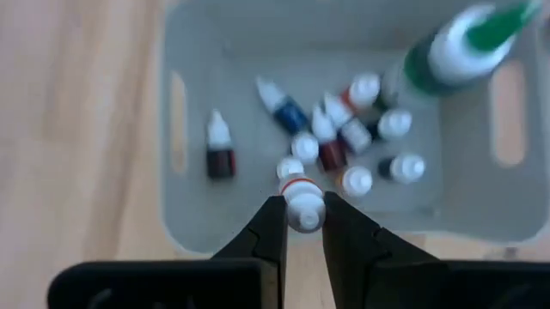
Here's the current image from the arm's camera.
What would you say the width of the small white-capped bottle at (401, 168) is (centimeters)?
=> 2.1 cm.
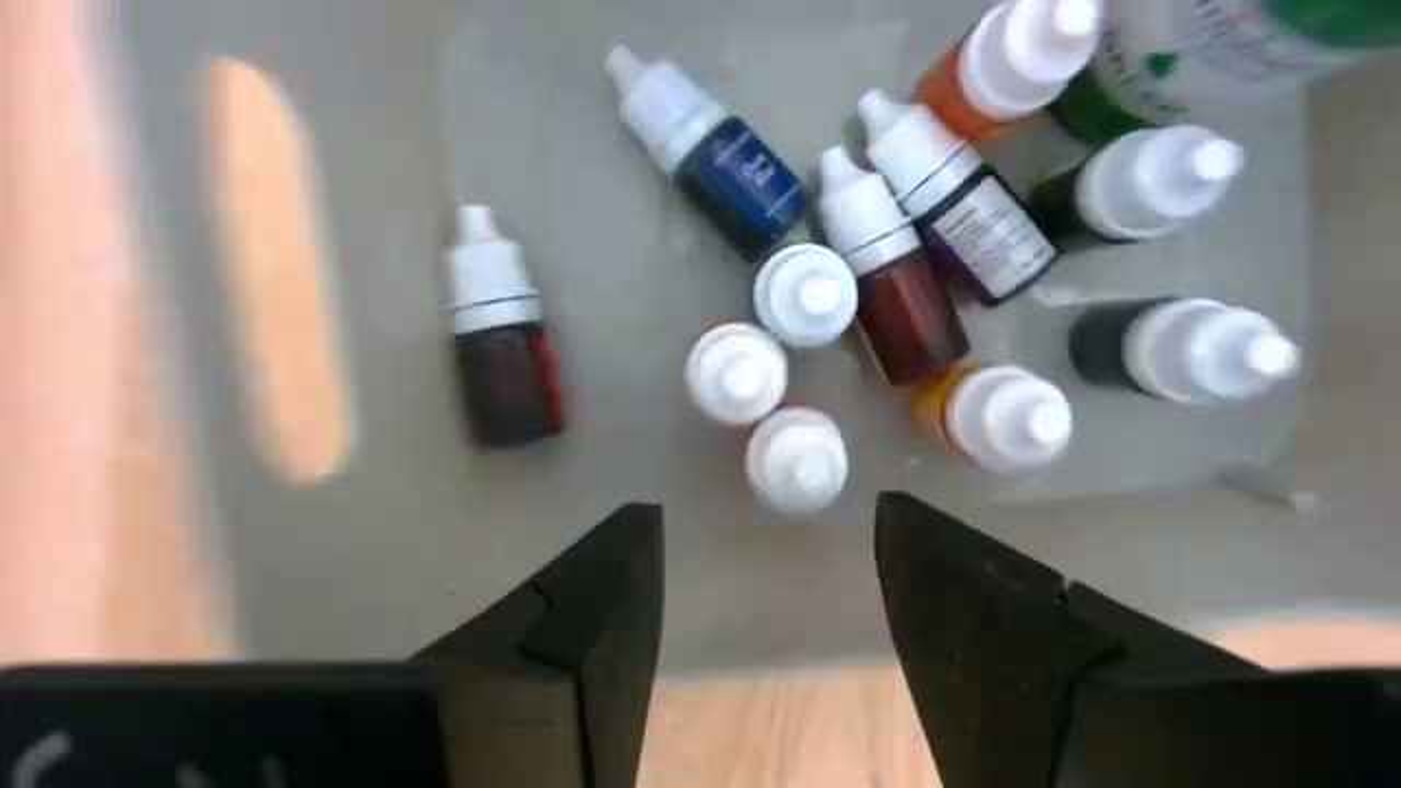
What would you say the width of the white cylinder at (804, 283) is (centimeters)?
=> 1.8 cm.
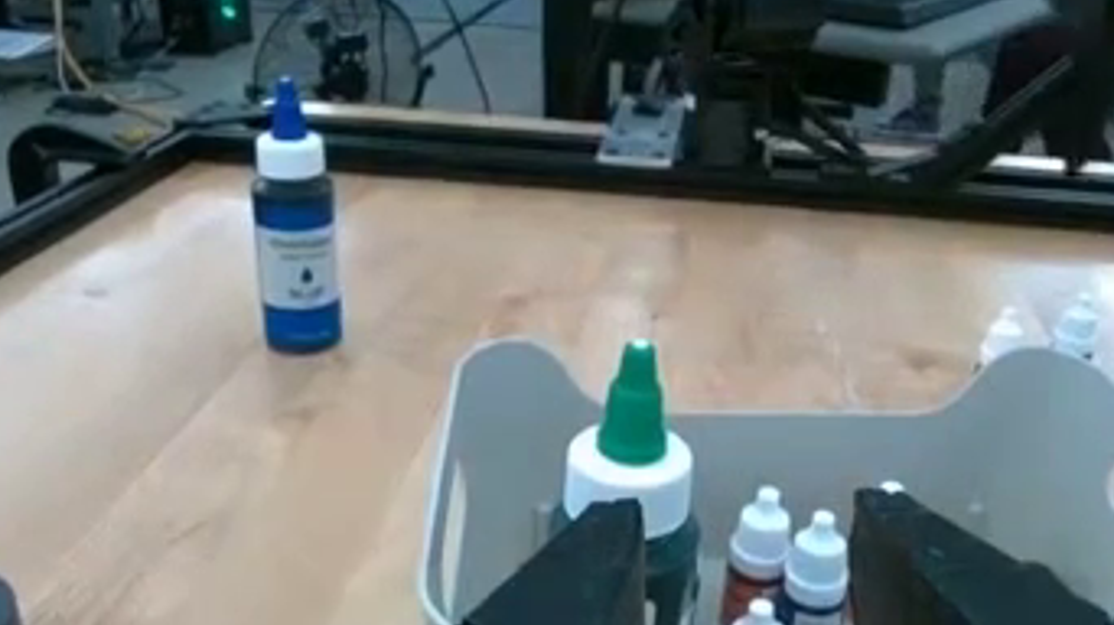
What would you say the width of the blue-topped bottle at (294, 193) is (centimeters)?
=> 3.1 cm.
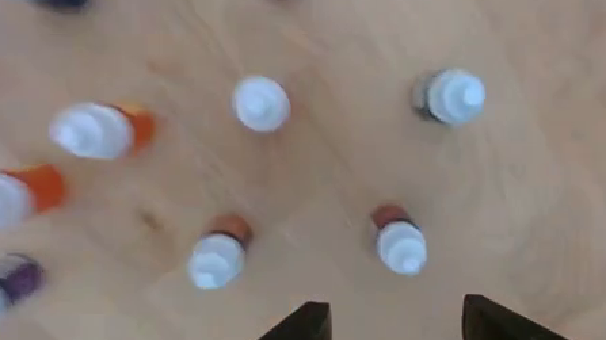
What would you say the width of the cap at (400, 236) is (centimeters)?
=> 1.9 cm.
